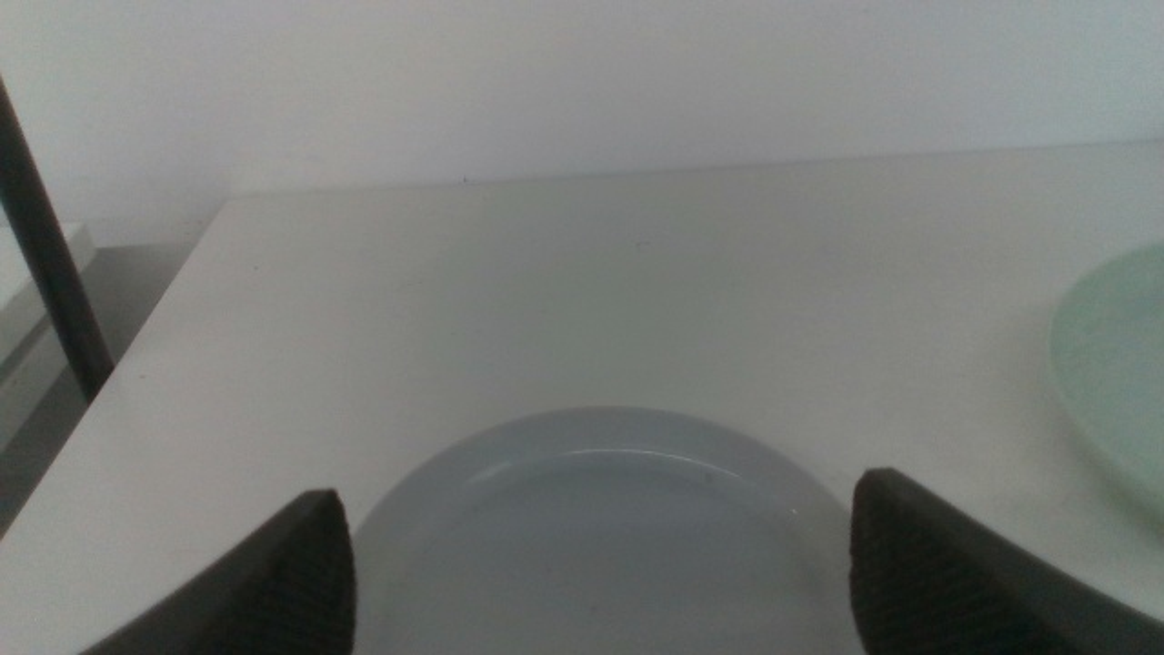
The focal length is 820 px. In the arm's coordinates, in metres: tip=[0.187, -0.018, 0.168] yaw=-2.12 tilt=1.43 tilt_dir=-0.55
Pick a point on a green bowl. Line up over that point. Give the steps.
Green bowl: at (1110, 315)
Going straight down, the gripper lands: below the image
Error right in the image ≈ 0.273 m
Error up in the image ≈ 0.286 m
Image right, in the arm's axes = (cos(yaw), sin(yaw)) = (cos(-2.12), sin(-2.12)) = (-0.522, -0.853)
Image up, in the arm's axes = (-sin(yaw), cos(yaw)) = (0.853, -0.522)
Move = error right · image right + error up · image up = 0.273 · (-0.522, -0.853) + 0.286 · (0.853, -0.522) = (0.101, -0.382) m
New position = tip + move = (0.187, -0.018) + (0.101, -0.382) = (0.288, -0.400) m
Length of the move = √(0.101² + (-0.382)²) = 0.395 m
Lined up to begin with (within 0.02 m)? 0.395 ≥ 0.02, so no
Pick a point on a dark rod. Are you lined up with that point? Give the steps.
Dark rod: at (33, 224)
Going straight down, the gripper lands: below the image
Error right in the image ≈ -0.261 m
Error up in the image ≈ 0.280 m
Image right, in the arm's axes = (cos(yaw), sin(yaw)) = (cos(-2.12), sin(-2.12)) = (-0.522, -0.853)
Image up, in the arm's axes = (-sin(yaw), cos(yaw)) = (0.853, -0.522)
Move = error right · image right + error up · image up = -0.261 · (-0.522, -0.853) + 0.280 · (0.853, -0.522) = (0.375, 0.076) m
New position = tip + move = (0.187, -0.018) + (0.375, 0.076) = (0.562, 0.058) m
Length of the move = √(0.375² + 0.076²) = 0.383 m
Lined up (within 0.02 m)? 0.383 ≥ 0.02, so no
